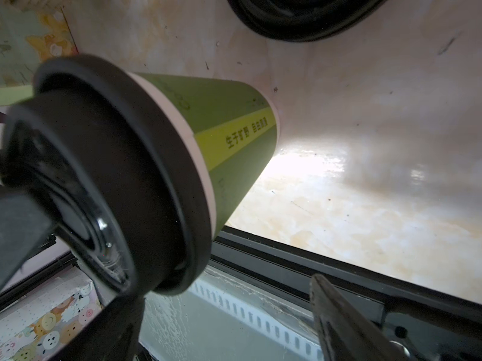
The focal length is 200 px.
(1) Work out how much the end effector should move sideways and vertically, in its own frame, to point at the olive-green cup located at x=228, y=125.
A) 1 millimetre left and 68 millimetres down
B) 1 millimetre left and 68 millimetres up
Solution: B
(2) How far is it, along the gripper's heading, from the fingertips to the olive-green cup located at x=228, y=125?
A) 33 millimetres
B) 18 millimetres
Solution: B
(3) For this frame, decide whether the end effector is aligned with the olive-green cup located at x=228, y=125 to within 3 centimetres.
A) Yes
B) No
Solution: B
